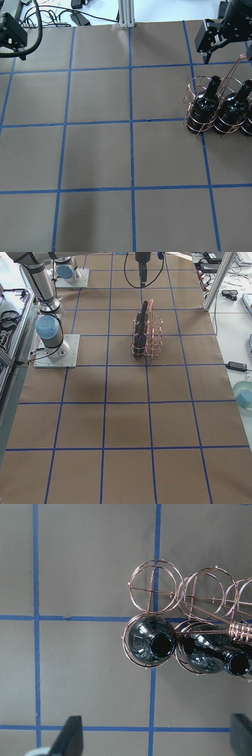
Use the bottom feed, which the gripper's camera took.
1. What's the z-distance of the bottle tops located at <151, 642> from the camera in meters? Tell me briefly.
Estimated at 0.250 m.
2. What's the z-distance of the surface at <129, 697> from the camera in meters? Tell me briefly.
Estimated at 0.520 m.
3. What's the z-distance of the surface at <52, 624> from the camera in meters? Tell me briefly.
Estimated at 0.507 m.
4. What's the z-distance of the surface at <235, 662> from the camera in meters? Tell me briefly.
Estimated at 0.250 m.
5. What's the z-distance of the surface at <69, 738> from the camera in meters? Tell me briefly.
Estimated at 0.121 m.
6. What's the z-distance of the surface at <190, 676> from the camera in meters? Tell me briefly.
Estimated at 0.510 m.
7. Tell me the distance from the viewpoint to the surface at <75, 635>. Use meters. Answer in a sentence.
It's about 0.508 m away.
